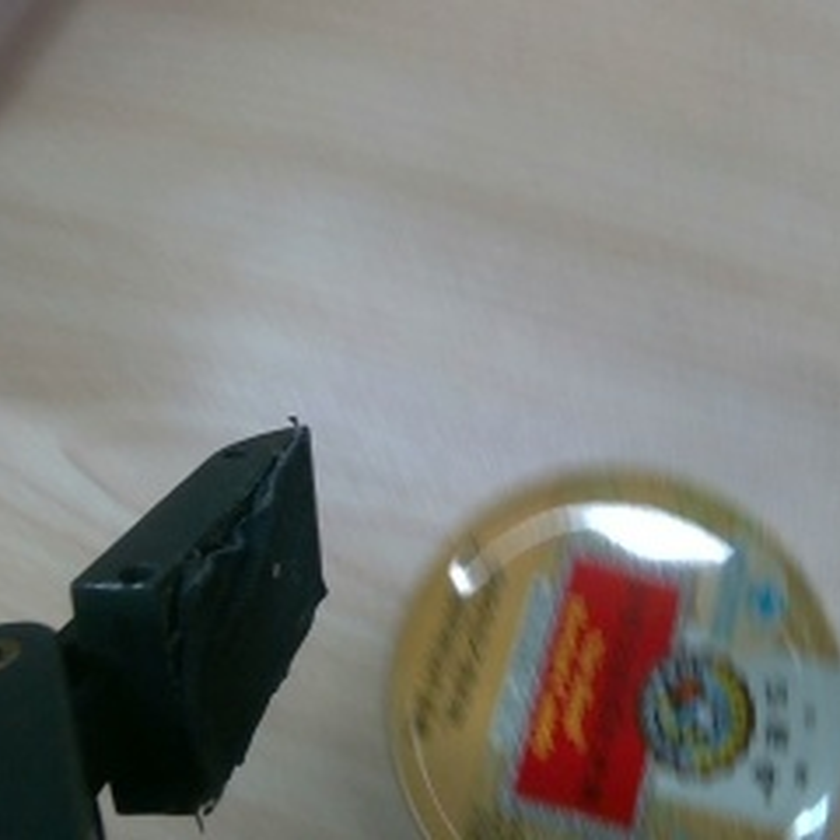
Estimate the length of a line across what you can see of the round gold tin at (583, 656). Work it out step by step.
Actual size ≈ 6.6 cm
Opposite edges: (397, 656), (838, 656)
Apparent size = 838 - 397 = 441 px
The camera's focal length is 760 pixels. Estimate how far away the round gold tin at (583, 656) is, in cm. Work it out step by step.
Depth = focal length · actual size / apparent size = 760 · 6.6 / 441 = 11.4 cm
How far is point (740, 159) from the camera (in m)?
0.174
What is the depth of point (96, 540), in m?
0.138
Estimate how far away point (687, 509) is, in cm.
11.8
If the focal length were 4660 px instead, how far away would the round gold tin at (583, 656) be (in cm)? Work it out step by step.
Depth = focal length · actual size / apparent size = 4660 · 6.6 / 441 = 69.7 cm
